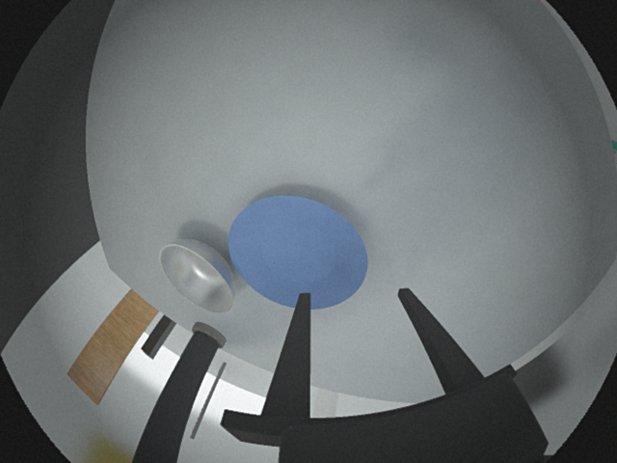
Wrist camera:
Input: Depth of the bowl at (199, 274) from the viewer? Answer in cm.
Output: 28.9 centimeters
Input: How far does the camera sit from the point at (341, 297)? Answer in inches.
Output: 9.3 inches
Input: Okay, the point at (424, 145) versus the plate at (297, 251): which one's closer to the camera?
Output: The point at (424, 145)
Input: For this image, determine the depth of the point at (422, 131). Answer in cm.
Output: 14.4 centimeters
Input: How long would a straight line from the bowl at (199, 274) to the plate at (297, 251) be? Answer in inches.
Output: 7.0 inches
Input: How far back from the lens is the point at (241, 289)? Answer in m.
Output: 0.296 meters
